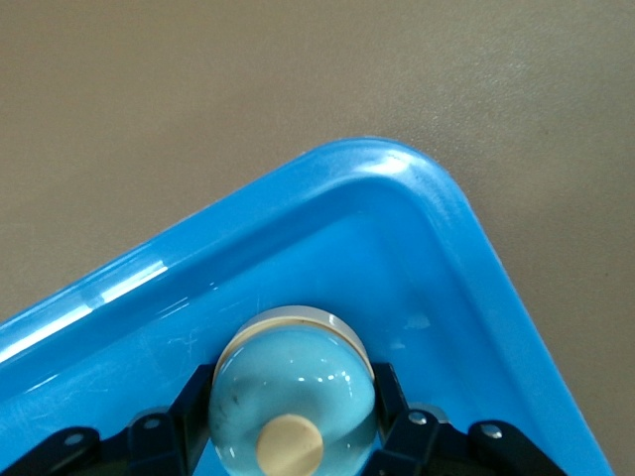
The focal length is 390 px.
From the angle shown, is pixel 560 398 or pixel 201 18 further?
pixel 201 18

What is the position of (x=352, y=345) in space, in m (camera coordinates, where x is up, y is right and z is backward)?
(-0.038, 0.012, -0.138)

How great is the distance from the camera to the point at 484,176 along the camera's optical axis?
6.04 inches

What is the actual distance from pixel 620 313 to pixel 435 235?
3.73 inches

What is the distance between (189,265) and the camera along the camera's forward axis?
124 mm

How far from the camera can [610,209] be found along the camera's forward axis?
6.00 inches

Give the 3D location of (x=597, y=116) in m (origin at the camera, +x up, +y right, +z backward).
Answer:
(0.049, 0.111, -0.151)

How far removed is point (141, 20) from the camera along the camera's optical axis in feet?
0.513

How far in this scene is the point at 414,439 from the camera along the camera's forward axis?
0.102 metres

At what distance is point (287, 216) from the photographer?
0.413 ft

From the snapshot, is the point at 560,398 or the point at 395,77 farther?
the point at 395,77

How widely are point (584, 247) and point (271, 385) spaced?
0.133 metres

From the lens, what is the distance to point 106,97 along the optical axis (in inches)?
6.21

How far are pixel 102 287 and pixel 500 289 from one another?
12.7cm

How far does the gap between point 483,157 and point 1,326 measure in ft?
0.596

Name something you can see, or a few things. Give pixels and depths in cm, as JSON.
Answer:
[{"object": "blue bell", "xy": [293, 387], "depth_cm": 11.8}]

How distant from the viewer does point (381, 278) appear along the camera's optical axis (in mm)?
152
